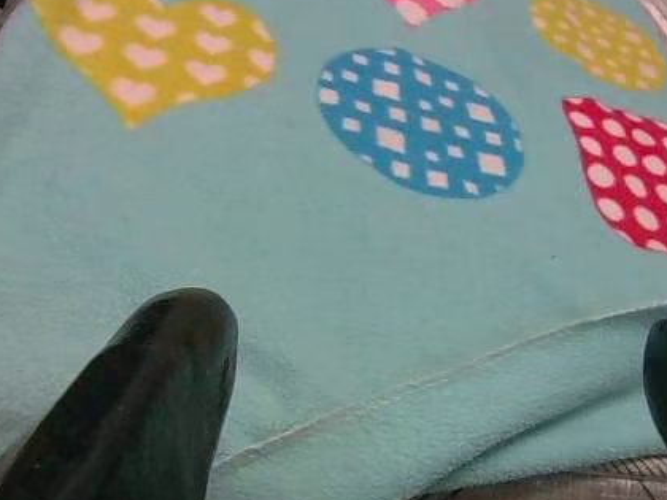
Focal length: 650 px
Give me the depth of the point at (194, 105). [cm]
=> 33.3
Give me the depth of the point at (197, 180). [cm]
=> 30.1
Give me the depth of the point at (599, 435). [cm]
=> 25.6
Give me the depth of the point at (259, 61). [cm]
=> 37.4
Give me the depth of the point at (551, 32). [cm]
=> 51.5
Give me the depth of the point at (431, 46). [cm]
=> 44.3
